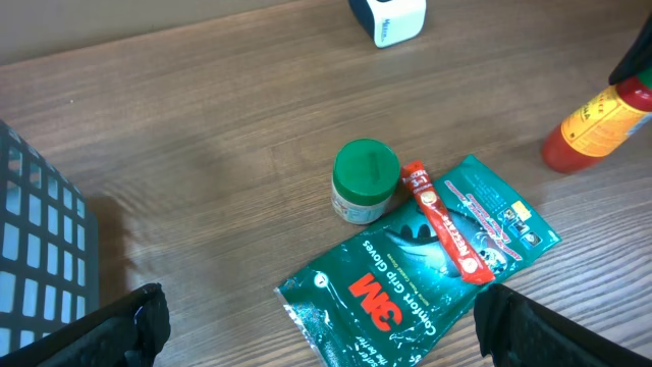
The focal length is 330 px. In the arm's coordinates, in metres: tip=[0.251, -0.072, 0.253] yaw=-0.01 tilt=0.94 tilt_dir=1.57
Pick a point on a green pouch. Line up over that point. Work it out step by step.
Green pouch: pixel (379, 297)
Where the gripper would land: (327, 339)
Error right in the image ≈ 0.052 m
Error up in the image ≈ 0.040 m
Image right, in the arm's axes = (cos(yaw), sin(yaw)) = (cos(-0.01), sin(-0.01)) = (1.000, -0.010)
Image up, in the arm's axes = (-sin(yaw), cos(yaw)) = (0.010, 1.000)
Move = error right · image right + error up · image up = 0.052 · (1.000, -0.010) + 0.040 · (0.010, 1.000) = (0.052, 0.039) m
Target = tip + move = (0.251, -0.072) + (0.052, 0.039) = (0.303, -0.033) m
Distance to move = √(0.052² + 0.039²) = 0.065 m
Lined up already (within 0.02 m)? 0.065 ≥ 0.02, so no
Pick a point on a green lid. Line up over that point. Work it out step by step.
Green lid: pixel (365, 171)
Where the gripper would land: (327, 339)
Error right in the image ≈ 0.036 m
Error up in the image ≈ 0.147 m
Image right, in the arm's axes = (cos(yaw), sin(yaw)) = (cos(-0.01), sin(-0.01)) = (1.000, -0.010)
Image up, in the arm's axes = (-sin(yaw), cos(yaw)) = (0.010, 1.000)
Move = error right · image right + error up · image up = 0.036 · (1.000, -0.010) + 0.147 · (0.010, 1.000) = (0.037, 0.147) m
Target = tip + move = (0.251, -0.072) + (0.037, 0.147) = (0.288, 0.075) m
Distance to move = √(0.037² + 0.147²) = 0.152 m
Lined up already (within 0.02 m)? 0.152 ≥ 0.02, so no
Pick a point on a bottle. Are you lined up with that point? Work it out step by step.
Bottle: pixel (605, 121)
Where the gripper would land: (327, 339)
Error right in the image ≈ 0.280 m
Error up in the image ≈ 0.198 m
Image right, in the arm's axes = (cos(yaw), sin(yaw)) = (cos(-0.01), sin(-0.01)) = (1.000, -0.010)
Image up, in the arm's axes = (-sin(yaw), cos(yaw)) = (0.010, 1.000)
Move = error right · image right + error up · image up = 0.280 · (1.000, -0.010) + 0.198 · (0.010, 1.000) = (0.282, 0.195) m
Target = tip + move = (0.251, -0.072) + (0.282, 0.195) = (0.533, 0.123) m
Distance to move = √(0.282² + 0.195²) = 0.343 m
Lined up (within 0.02 m)? 0.343 ≥ 0.02, so no
